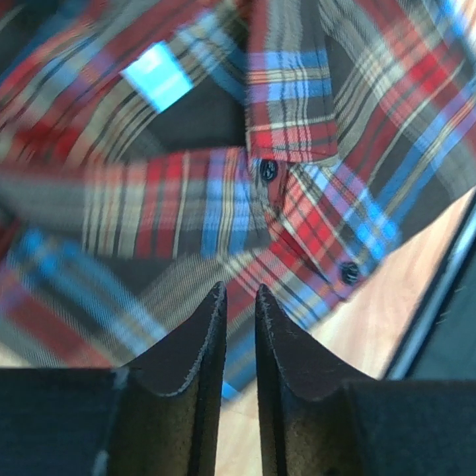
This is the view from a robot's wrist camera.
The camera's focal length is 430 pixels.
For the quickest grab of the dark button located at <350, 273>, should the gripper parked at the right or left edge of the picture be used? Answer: Right
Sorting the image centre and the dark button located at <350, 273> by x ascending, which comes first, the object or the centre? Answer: The centre
